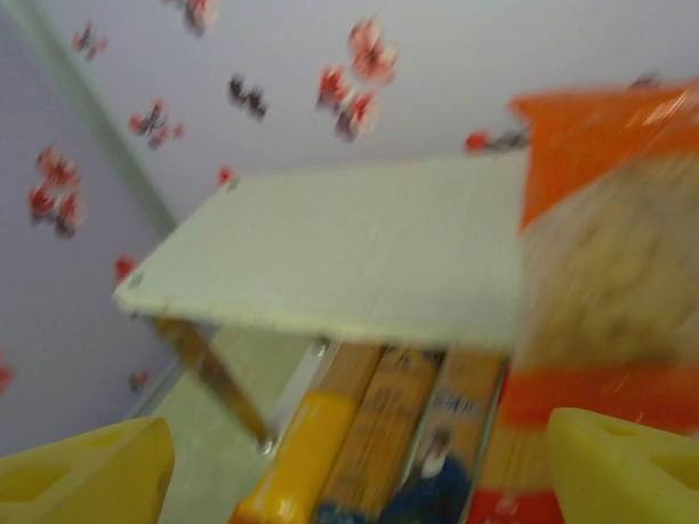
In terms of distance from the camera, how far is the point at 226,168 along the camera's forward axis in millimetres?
728

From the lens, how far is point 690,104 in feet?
0.73

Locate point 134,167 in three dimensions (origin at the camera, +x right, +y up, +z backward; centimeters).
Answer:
(-39.5, 17.4, -81.1)

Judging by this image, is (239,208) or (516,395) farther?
(239,208)

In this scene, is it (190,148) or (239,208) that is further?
(190,148)

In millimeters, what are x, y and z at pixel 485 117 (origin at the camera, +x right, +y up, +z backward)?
(152, 161, -491)

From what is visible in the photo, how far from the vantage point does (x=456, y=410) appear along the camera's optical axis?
1.574 feet

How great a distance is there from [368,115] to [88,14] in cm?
44.3

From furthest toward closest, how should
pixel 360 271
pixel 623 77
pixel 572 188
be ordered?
pixel 623 77 → pixel 360 271 → pixel 572 188

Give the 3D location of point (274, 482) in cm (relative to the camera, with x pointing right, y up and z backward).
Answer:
(-8.1, -23.9, -48.0)

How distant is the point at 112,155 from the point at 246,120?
1.017 ft

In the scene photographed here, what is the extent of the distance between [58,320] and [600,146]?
808mm

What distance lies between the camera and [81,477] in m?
0.07

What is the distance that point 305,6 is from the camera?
0.50 metres

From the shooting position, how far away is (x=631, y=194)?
0.21m

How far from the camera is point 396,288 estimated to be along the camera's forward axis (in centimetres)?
28.4

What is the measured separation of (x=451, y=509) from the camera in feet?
1.34

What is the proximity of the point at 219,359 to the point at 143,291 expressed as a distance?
13.5cm

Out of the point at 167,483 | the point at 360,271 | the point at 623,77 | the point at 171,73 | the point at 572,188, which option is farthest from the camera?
the point at 171,73

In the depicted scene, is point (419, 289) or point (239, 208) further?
point (239, 208)

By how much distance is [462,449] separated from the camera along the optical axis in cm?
44.8

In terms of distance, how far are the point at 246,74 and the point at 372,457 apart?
0.50 m

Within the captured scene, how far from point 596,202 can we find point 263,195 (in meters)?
0.32
